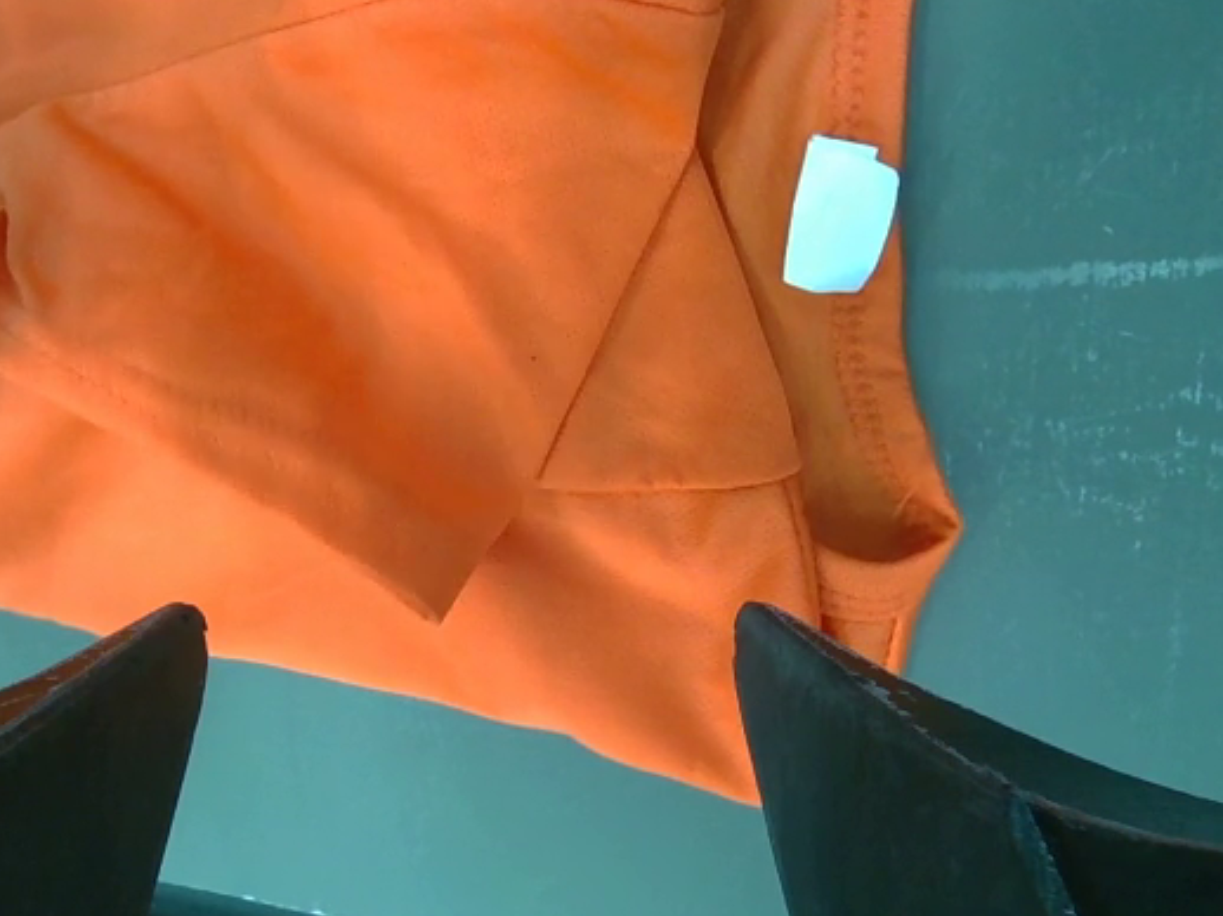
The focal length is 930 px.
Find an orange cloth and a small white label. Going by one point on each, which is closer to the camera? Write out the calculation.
Orange cloth: at (357, 246), depth ≈ 20.0 cm
Small white label: at (846, 194), depth ≈ 16.8 cm
Depths: 16.8 < 20.0
Closer: small white label
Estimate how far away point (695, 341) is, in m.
0.186
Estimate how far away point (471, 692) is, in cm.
22.8
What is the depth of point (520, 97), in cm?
18.2
